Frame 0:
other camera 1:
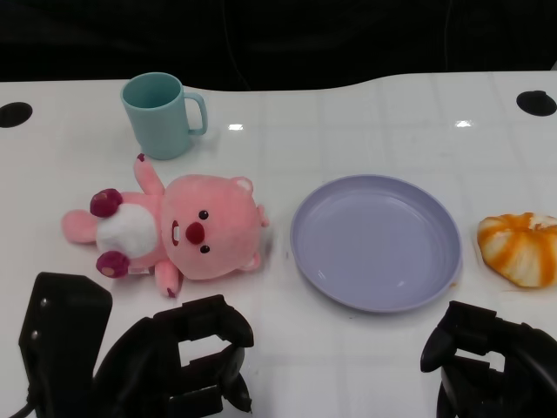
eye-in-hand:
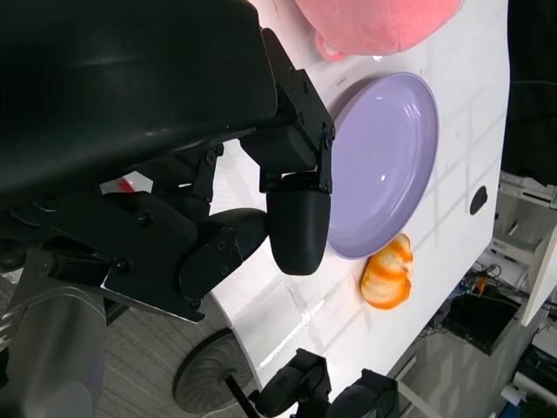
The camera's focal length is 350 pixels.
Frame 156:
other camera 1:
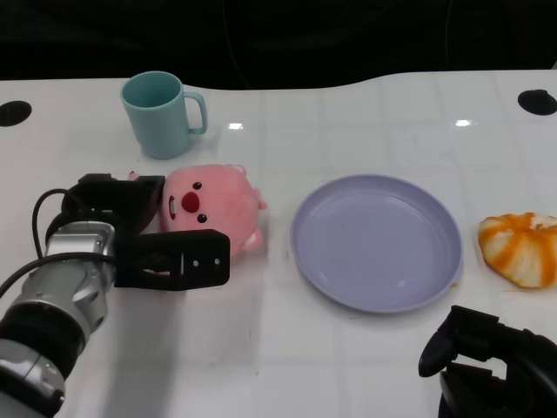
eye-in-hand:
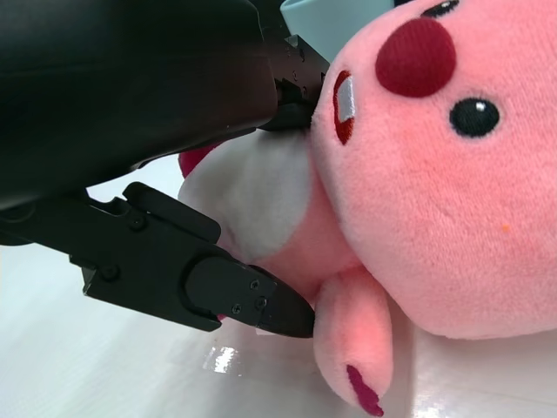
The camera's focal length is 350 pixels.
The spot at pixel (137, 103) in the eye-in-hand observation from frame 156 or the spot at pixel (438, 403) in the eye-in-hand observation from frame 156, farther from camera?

The spot at pixel (438, 403) in the eye-in-hand observation from frame 156

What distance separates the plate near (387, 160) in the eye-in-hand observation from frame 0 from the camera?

Roughly 0.400 metres

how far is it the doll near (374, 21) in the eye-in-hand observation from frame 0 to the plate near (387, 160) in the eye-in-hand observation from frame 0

Roughly 0.205 metres

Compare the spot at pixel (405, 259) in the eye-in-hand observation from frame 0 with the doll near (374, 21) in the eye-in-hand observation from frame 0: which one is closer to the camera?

The doll near (374, 21) in the eye-in-hand observation from frame 0

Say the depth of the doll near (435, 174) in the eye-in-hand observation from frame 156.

Roughly 0.079 metres

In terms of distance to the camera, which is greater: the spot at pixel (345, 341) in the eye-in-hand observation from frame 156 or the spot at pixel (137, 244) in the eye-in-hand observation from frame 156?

The spot at pixel (345, 341) in the eye-in-hand observation from frame 156

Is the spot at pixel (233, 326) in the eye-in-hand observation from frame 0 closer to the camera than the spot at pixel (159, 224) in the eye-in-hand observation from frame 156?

Nope

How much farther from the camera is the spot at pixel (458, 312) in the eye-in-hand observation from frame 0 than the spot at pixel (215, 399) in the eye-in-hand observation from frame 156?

2.216 metres

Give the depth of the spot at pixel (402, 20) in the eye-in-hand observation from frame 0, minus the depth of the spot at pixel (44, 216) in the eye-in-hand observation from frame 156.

0.146 metres

